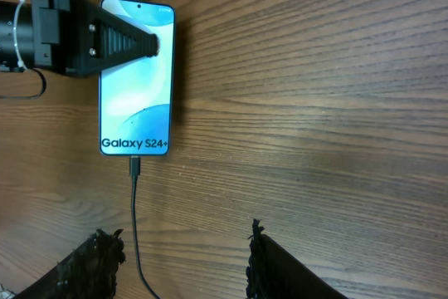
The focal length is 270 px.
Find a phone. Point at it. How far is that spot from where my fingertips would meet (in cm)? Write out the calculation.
Where the fingertips would meet: at (186, 247), depth ≈ 9.5 cm
Phone: at (136, 82), depth ≈ 27.8 cm
Ahead = object depth − fingertip depth = 27.8 − 9.5 = 18.3 cm
Right of the fingertips ≈ -5.2 cm
Down from the fingertips ≈ -10.2 cm
Straight-line distance = √(ahead² + right² + down²) = √(18.3² + (-5.2)² + (-10.2)²) = 21.6 cm
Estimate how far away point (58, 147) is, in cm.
47.3
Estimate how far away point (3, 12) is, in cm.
22.5
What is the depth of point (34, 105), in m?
0.50
